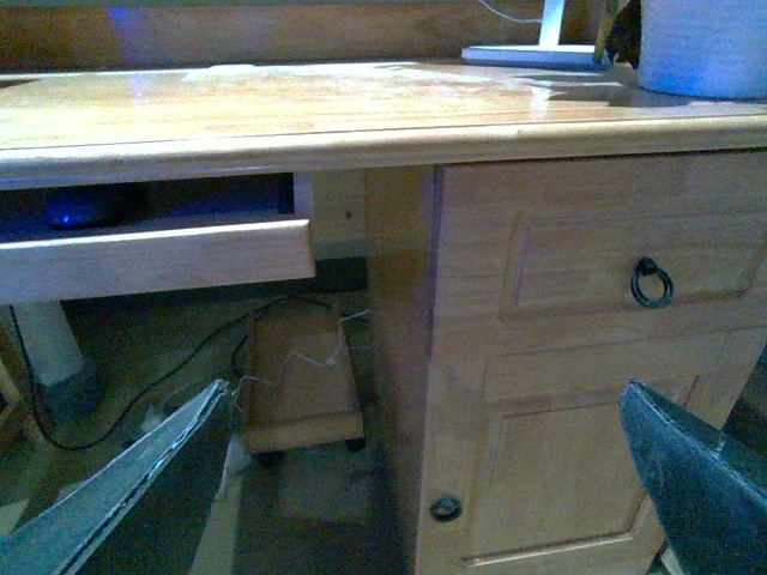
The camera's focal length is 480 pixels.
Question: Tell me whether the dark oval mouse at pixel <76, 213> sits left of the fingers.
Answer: Yes.

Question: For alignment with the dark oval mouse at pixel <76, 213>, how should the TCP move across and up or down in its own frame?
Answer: 22.3 centimeters left; 4.7 centimeters down.

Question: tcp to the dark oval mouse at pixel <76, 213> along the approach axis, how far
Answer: Approximately 23.7 centimeters.

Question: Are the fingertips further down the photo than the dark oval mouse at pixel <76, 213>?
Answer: Yes.

